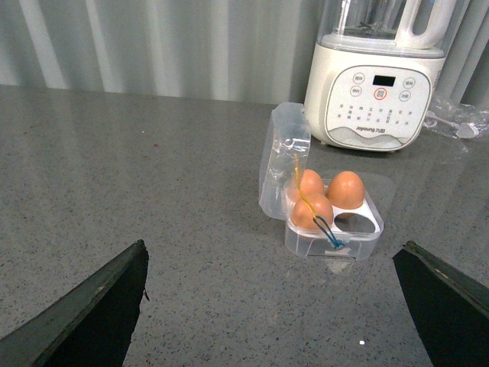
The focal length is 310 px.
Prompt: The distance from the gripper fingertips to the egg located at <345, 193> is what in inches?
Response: 10.2 inches

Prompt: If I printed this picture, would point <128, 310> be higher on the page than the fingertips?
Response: no

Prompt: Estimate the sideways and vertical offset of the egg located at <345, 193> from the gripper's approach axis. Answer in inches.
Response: right: 4.1 inches / down: 4.1 inches

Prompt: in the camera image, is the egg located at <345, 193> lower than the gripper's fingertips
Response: no

